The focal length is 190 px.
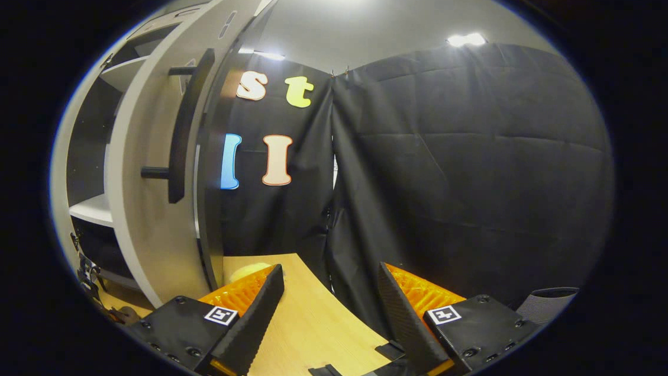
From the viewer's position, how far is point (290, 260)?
82.0cm

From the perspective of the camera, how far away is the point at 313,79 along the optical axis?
1.15 metres

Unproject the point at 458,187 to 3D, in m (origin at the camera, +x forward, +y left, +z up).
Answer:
(0.573, -0.444, 0.003)

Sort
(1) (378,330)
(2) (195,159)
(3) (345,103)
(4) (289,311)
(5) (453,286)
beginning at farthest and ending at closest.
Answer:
(3) (345,103) → (1) (378,330) → (5) (453,286) → (4) (289,311) → (2) (195,159)

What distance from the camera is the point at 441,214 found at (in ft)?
2.02

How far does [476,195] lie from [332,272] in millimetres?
928

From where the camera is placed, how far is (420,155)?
0.70 meters

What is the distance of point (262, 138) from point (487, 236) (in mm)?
1122

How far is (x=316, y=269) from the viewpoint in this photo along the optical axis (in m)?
1.14

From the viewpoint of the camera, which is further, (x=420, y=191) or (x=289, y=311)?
(x=420, y=191)

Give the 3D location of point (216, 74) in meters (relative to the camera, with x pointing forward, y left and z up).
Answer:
(0.255, 0.232, 0.257)

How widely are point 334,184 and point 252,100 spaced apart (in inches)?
29.18

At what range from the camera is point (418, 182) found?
27.65 inches

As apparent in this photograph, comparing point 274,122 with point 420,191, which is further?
point 274,122

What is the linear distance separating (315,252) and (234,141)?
87.7cm

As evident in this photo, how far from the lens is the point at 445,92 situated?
59.4 centimetres

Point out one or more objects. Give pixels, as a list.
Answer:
- open door (146,208)
- long black handle (186,127)

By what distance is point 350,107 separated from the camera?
3.456ft
